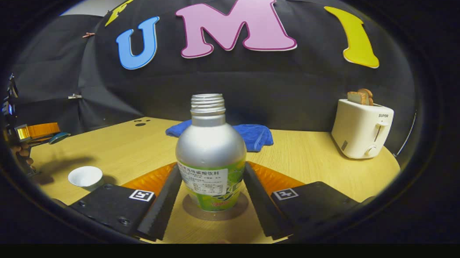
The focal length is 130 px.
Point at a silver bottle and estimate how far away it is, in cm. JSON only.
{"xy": [211, 146], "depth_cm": 10.4}
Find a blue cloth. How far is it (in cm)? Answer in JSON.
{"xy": [256, 133], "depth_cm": 35.9}
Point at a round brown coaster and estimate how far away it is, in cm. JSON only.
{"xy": [225, 215], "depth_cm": 12.7}
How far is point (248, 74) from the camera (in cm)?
36.3
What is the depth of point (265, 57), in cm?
31.2
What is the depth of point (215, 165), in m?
0.101
